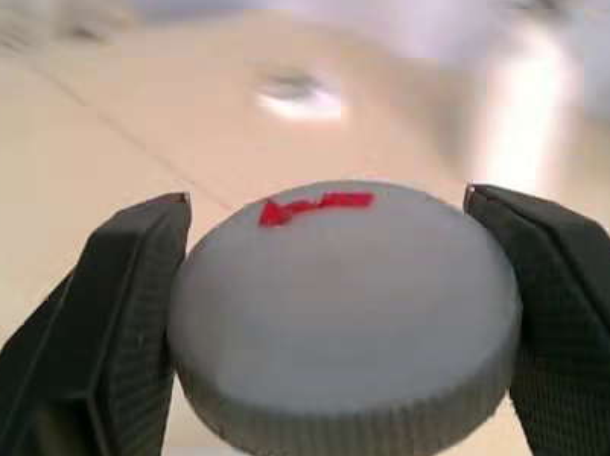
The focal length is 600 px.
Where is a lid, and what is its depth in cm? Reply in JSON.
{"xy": [344, 323], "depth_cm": 7.3}
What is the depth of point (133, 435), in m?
0.066
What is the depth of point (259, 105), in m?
0.608
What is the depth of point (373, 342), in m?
0.070
